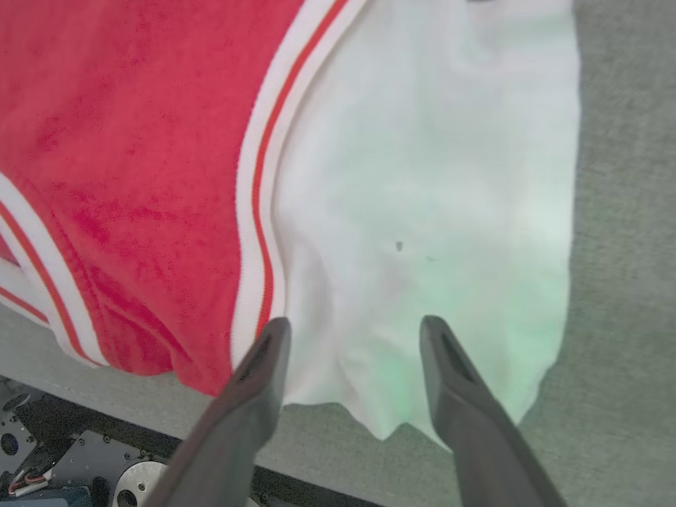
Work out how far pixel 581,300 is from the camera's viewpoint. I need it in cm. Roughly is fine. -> 11
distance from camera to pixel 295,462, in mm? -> 144
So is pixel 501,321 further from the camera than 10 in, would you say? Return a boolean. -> false
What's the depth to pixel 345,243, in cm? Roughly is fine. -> 12
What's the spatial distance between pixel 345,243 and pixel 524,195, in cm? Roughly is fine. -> 5
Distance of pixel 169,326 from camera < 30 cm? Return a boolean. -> true
